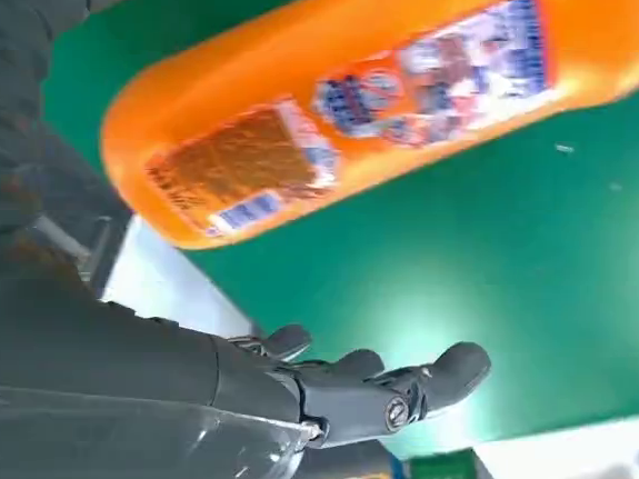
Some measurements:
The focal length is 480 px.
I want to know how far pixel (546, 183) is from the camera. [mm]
Roughly 295 millimetres

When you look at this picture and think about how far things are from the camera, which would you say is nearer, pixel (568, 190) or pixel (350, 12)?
Pixel (350, 12)

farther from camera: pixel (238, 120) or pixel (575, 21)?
Pixel (238, 120)

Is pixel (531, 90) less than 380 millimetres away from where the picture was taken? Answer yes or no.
Yes

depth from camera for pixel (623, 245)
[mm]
Roughly 322 millimetres

